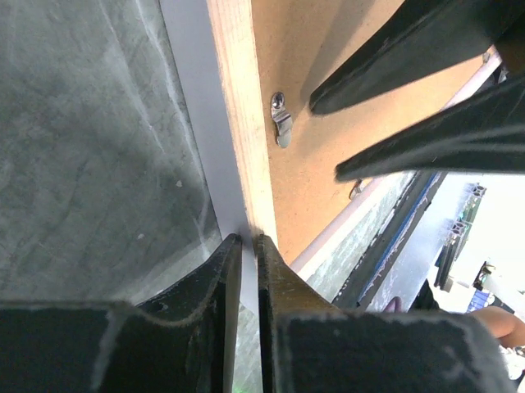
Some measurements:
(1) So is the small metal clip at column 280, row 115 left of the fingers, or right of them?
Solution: Right.
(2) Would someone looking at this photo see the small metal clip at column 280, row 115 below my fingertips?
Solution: No.
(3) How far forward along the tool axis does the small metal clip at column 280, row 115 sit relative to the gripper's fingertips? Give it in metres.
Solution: 0.036 metres.
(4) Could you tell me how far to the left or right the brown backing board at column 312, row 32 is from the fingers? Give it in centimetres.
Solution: 2.5 centimetres to the right.
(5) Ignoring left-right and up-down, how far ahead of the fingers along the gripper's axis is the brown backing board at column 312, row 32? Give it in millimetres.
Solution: 60 millimetres.
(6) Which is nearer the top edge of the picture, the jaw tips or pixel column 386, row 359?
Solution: The jaw tips.
